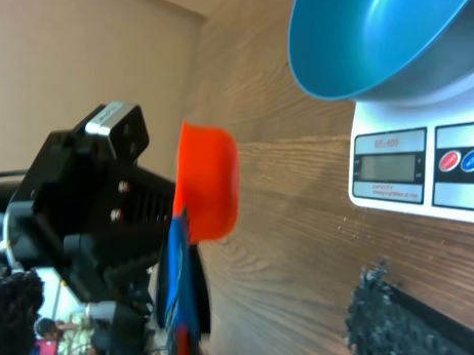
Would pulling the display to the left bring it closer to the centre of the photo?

yes

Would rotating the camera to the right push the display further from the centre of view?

no

